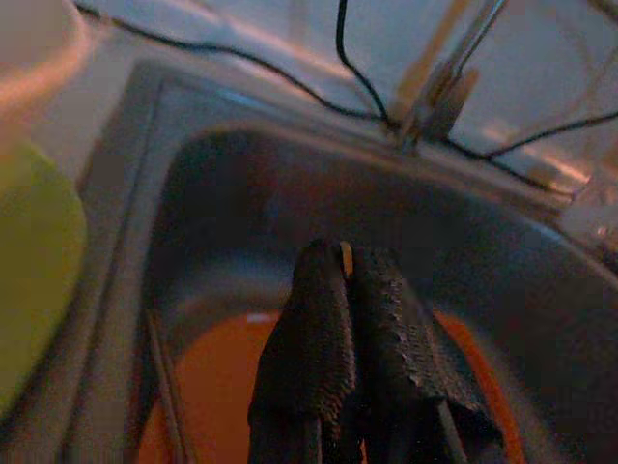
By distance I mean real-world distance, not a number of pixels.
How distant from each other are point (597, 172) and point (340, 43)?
32.6cm

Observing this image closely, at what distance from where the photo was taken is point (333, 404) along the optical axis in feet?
0.181

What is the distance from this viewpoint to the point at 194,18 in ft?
1.082

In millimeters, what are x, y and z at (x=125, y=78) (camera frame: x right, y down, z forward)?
(-124, -106, 261)

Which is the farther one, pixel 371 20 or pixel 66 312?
pixel 371 20

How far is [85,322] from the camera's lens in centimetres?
12.5

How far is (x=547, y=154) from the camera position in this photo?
0.516 metres

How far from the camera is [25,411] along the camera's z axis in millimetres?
101

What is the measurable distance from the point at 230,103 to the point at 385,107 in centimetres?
18.0

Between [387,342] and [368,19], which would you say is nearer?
[387,342]

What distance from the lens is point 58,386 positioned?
4.27 inches

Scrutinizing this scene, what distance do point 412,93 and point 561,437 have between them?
39.9 centimetres

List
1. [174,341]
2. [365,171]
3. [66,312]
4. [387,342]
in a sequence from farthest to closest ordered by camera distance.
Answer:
[365,171] → [174,341] → [66,312] → [387,342]

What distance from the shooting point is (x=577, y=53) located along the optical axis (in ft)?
1.376

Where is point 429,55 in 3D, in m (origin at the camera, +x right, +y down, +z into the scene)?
(0.119, -0.181, 0.387)

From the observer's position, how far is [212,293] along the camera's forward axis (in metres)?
0.351

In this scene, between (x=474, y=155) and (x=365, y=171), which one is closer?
(x=365, y=171)

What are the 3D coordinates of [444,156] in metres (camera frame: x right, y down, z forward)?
(0.149, -0.089, 0.430)

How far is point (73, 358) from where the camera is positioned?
11.6 cm

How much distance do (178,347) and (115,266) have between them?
0.549 feet

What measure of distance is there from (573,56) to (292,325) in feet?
1.656

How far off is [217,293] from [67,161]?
195 millimetres

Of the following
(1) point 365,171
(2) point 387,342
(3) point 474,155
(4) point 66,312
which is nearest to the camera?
(2) point 387,342
